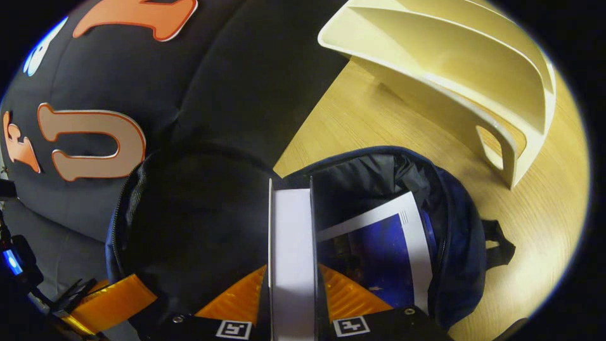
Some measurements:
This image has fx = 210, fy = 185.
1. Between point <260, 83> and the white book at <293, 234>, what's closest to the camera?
That's the white book at <293, 234>.
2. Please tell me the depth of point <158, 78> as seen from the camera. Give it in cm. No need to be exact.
I'd estimate 26 cm.
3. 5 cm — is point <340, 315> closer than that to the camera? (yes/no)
No
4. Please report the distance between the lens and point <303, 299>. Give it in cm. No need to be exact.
Its depth is about 10 cm.
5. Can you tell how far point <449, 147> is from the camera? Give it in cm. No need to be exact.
Estimated at 22 cm.
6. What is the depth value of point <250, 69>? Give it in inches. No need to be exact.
About 13 in.
